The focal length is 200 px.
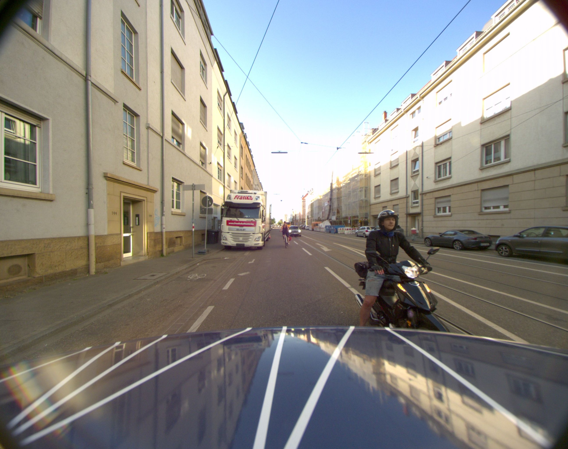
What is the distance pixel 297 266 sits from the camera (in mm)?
7943

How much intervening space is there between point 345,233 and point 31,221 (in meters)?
30.8

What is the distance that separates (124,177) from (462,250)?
679 inches

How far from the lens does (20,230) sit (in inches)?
162

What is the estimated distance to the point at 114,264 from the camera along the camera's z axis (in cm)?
646

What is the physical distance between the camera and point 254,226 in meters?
11.5

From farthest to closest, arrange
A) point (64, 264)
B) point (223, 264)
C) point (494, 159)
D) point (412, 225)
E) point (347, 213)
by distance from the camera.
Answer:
point (347, 213)
point (412, 225)
point (494, 159)
point (223, 264)
point (64, 264)

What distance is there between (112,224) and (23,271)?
2.41 m

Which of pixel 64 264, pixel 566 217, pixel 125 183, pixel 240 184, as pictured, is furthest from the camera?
pixel 240 184

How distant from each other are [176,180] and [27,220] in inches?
264

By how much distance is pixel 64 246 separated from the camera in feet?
16.1

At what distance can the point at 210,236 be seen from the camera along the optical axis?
14803 millimetres

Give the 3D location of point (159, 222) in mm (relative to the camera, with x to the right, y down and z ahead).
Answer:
(-5668, -194, 9002)

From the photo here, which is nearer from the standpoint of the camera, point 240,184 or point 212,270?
point 212,270

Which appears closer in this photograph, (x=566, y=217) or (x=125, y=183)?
(x=125, y=183)

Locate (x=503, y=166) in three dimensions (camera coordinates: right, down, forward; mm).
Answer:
(14187, -3905, 12962)

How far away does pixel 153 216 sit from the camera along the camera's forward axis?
27.9 ft

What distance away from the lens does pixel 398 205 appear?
24.5 metres

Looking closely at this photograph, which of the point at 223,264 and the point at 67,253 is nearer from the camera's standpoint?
the point at 67,253

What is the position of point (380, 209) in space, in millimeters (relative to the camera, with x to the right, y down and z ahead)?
(13508, -2517, 28359)

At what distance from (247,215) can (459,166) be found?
1732 cm

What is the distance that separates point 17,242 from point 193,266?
14.1ft

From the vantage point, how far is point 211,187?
1617cm
